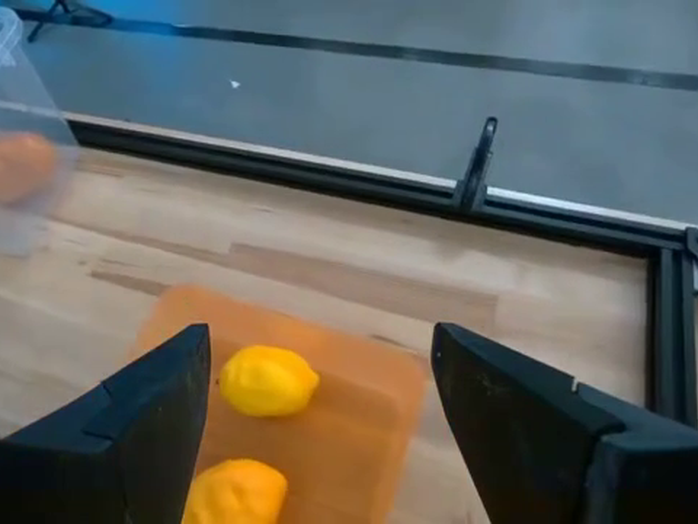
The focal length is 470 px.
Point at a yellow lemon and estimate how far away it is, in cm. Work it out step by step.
Pixel: (269, 380)
Edges: (220, 380), (319, 380)
Span in the image = 319 - 220 = 99 px
Real span: about 6.8 cm
Depth = focal length * real span / span in the image = 470 * 6.8 / 99 = 32.3 cm
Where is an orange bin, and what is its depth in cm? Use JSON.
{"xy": [333, 446], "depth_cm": 33.0}
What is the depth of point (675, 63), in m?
1.58
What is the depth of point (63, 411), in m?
0.07
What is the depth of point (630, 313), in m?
0.35
